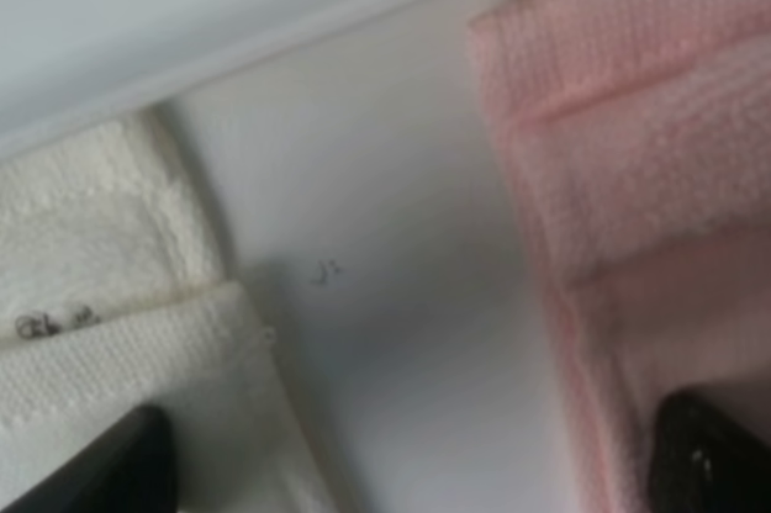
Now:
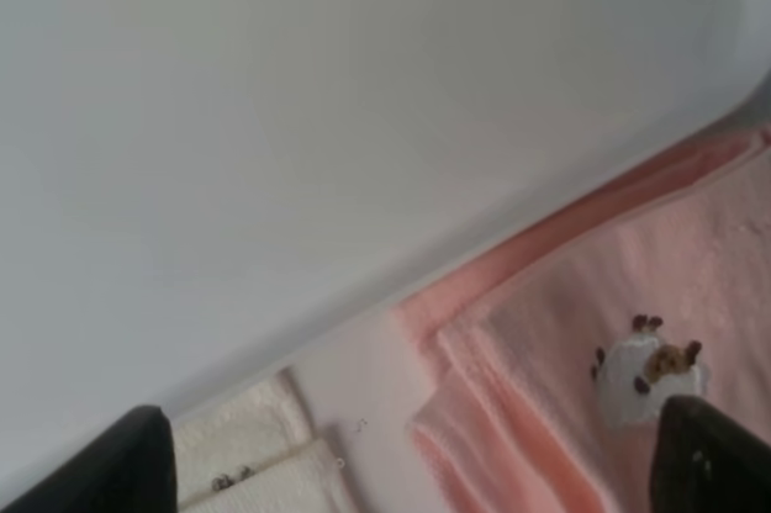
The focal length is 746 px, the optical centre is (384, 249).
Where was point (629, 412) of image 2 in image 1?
out of view
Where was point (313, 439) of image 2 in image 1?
[223, 281]
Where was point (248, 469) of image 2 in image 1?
[89, 311]
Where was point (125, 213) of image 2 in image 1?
out of view
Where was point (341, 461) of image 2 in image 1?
[271, 334]
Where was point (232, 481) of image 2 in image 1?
[56, 327]
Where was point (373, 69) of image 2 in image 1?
out of view
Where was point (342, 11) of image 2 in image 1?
out of view
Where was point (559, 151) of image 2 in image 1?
out of view
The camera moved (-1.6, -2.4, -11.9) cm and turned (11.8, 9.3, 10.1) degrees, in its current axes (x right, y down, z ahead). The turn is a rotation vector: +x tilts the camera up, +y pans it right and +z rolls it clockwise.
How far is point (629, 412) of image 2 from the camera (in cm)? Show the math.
Match in image 1: out of view, so can't triangulate
Depth ≈ 23.4 cm
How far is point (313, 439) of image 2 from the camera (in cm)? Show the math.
Match in image 1: (223, 281)
Lens distortion: small
Without the rotation = (223, 281) rotated by (-11.8, -9.3, -10.1) degrees = (106, 486)
Shift in x = 106 - 313 = -207 px
Pixels from centre = 106 - 384 = -278 px
Depth = (focal length × move right - pixels from centre × move ahead) / shift = (746 × (-1.6) - (-278) × (-11.9)) / (-207) = (-1193.6 - 3308.2) / (-207) = -4501.8 / (-207) = 21.7 cm
